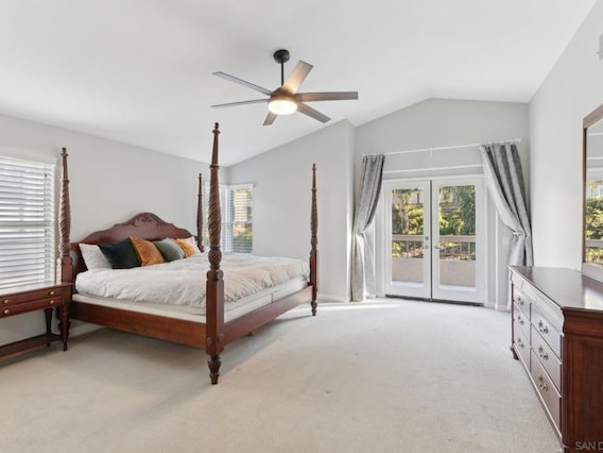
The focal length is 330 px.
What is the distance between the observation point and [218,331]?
2.78 metres

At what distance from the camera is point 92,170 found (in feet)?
13.7

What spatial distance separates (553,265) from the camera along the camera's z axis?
11.0ft

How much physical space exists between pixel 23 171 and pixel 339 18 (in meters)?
3.56

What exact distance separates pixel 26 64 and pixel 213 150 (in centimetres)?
161

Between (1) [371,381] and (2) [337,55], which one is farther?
(2) [337,55]

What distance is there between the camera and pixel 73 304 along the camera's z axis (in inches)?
145

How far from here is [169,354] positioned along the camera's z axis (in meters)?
3.35

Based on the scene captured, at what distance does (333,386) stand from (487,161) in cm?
378

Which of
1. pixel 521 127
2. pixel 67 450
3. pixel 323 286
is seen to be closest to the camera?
pixel 67 450

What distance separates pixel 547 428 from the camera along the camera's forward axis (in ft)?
6.81

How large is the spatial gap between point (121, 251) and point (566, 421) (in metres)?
4.41

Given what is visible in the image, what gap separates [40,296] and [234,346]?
6.28ft

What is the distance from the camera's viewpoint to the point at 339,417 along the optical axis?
2254 mm

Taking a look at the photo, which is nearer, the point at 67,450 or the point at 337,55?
the point at 67,450

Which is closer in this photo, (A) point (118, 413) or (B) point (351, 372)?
(A) point (118, 413)

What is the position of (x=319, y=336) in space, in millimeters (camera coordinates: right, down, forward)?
(205, 1246, 3731)

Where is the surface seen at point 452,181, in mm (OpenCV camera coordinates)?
(2322, -691, 4946)

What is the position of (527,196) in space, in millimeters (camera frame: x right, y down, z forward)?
(3100, -415, 4388)

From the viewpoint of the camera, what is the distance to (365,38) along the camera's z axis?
3.20 meters

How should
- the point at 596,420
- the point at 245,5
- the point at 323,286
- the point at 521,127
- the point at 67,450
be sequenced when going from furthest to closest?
the point at 323,286 → the point at 521,127 → the point at 245,5 → the point at 67,450 → the point at 596,420

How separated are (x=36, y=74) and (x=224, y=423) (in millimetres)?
3218

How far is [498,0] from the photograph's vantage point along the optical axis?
8.55 feet
